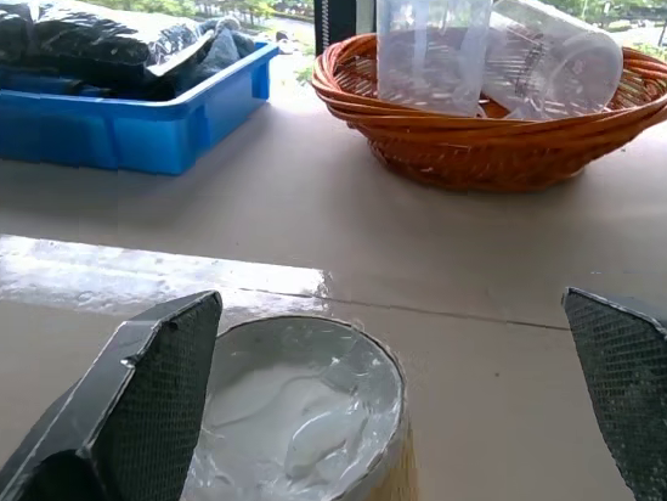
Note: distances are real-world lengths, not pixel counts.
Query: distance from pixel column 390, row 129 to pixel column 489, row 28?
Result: 11.6 centimetres
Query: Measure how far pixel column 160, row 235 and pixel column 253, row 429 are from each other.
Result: 22.4 centimetres
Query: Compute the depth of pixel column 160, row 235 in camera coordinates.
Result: 29.5 centimetres
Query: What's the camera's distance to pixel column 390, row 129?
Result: 31.6 centimetres
